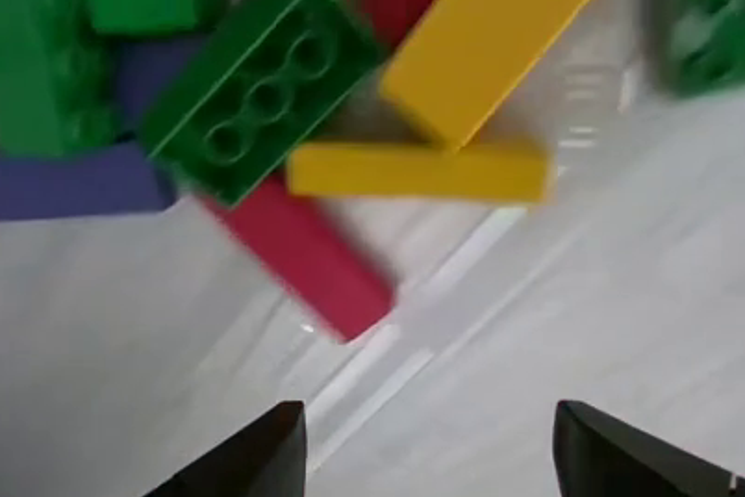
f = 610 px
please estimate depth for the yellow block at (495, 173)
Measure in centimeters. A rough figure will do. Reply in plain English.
The yellow block at (495, 173) has a depth from the camera of 17 centimeters.
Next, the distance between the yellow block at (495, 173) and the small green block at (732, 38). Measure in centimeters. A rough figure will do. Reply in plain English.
The yellow block at (495, 173) and the small green block at (732, 38) sit about 7 centimeters from each other.
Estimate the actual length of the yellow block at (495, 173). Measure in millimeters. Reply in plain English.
Measured end to end, the yellow block at (495, 173) is approximately 76 millimeters.
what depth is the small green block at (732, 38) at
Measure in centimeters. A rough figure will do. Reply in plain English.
The depth of the small green block at (732, 38) is 16 centimeters.
